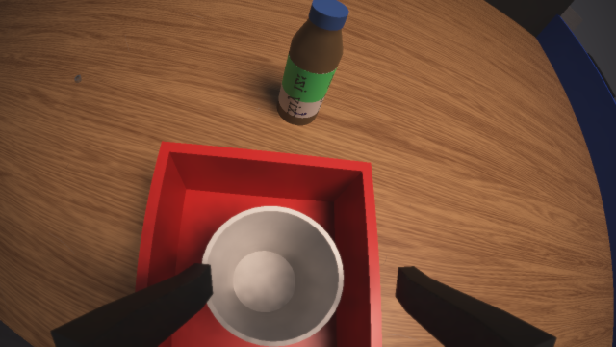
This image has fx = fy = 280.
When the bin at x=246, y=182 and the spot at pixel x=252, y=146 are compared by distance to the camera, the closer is the bin at x=246, y=182.
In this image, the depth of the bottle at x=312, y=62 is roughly 22.0 centimeters.
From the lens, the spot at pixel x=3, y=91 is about 22.6 centimeters away.
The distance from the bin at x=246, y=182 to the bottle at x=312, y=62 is 11.4 centimeters.
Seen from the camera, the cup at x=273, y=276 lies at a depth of 22.6 centimeters.
